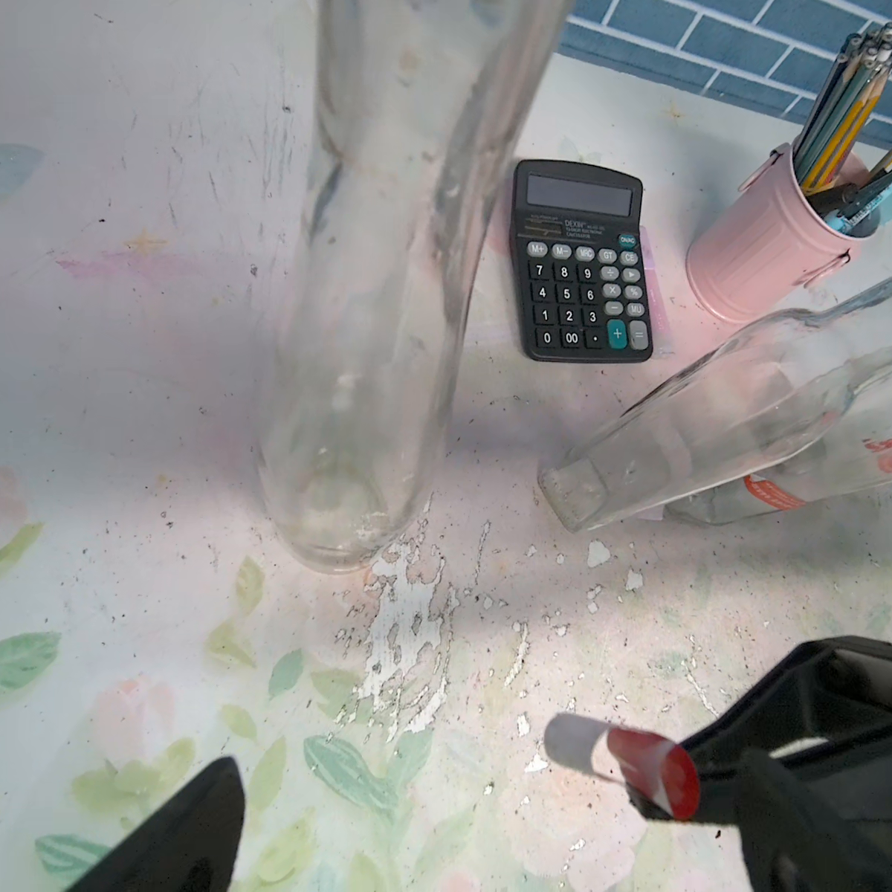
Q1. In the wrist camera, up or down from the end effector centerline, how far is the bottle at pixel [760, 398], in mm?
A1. up by 24 mm

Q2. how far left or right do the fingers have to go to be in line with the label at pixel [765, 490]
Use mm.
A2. right by 180 mm

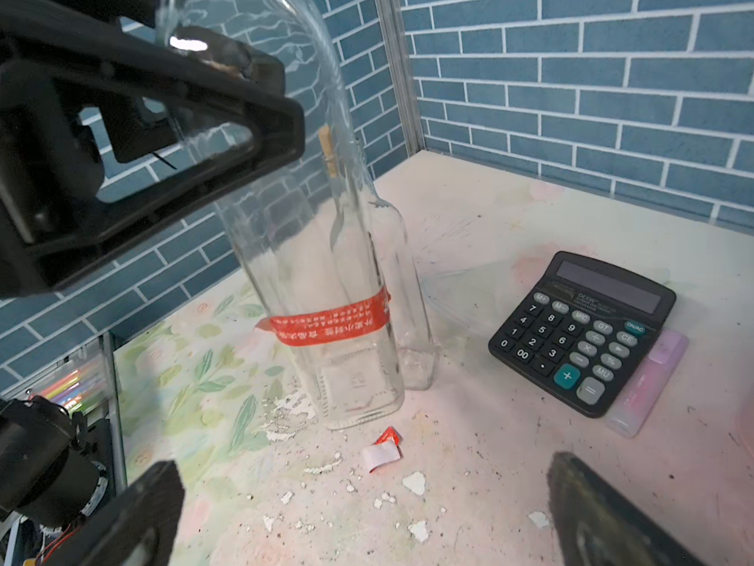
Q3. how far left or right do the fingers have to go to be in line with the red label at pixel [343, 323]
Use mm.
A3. left by 6 mm

